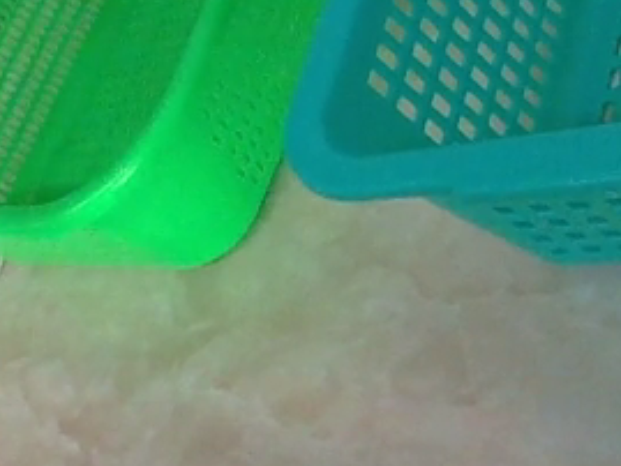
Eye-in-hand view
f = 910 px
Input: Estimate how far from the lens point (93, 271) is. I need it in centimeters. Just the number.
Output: 48.5
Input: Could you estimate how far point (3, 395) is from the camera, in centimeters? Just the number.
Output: 46.8
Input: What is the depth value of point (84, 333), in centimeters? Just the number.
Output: 45.8
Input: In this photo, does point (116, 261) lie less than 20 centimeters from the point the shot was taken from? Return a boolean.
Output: False
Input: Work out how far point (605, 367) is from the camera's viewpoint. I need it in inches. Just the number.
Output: 11.9
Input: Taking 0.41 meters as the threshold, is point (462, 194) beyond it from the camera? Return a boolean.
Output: False
